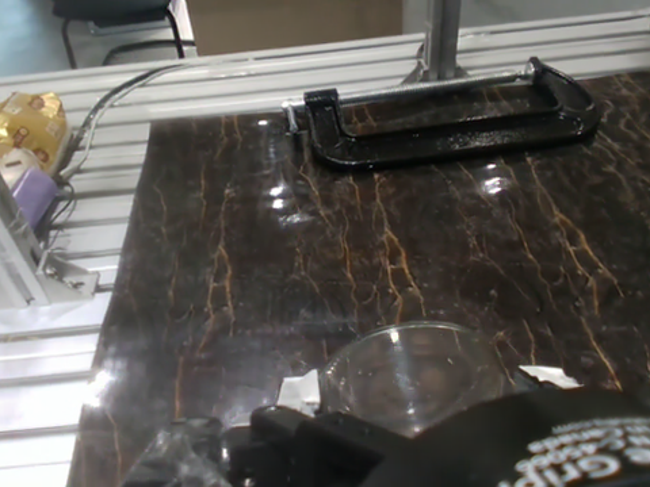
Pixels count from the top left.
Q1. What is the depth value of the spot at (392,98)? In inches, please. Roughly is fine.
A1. 28 in

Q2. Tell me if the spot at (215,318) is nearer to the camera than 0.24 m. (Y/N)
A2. N

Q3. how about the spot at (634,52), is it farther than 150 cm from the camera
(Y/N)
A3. N

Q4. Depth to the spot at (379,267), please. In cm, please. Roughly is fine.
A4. 50 cm

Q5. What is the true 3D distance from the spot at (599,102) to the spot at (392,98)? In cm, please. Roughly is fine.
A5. 22 cm

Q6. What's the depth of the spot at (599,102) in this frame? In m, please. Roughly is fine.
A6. 0.67 m

